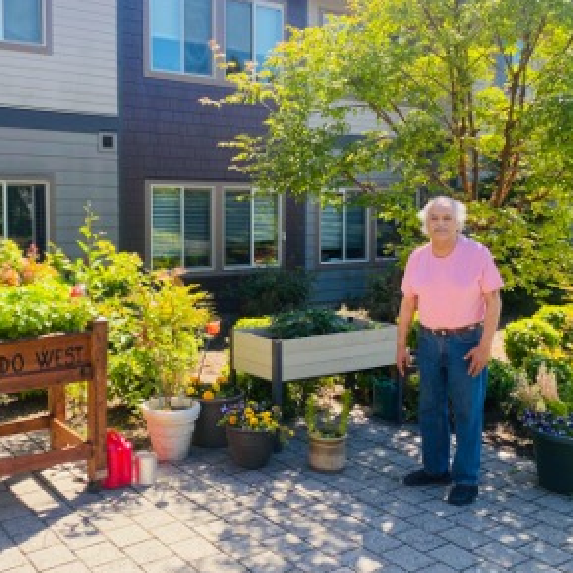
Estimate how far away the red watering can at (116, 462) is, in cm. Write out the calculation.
Opposite edges: (116, 430), (113, 489)
Physical size ≈ 38.2 cm
Size in pixels = √((116 − 113)² + (489 − 430)²) = 59 px
Focal length ≈ 670 px
Distance = focal length × physical size ÷ size in pixels = 670 × 38.2 ÷ 59 = 433.8 cm
